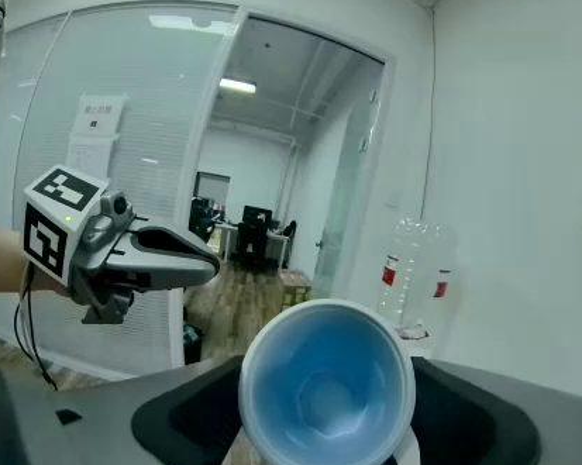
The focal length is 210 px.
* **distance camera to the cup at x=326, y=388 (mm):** 86
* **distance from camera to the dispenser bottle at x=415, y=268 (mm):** 623
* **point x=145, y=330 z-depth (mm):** 1070
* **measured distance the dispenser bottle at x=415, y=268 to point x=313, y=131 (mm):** 4227
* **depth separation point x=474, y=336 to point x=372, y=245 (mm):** 634
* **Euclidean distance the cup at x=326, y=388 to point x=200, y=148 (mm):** 1179
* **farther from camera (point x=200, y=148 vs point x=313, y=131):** point x=313, y=131
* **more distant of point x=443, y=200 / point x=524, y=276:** point x=443, y=200
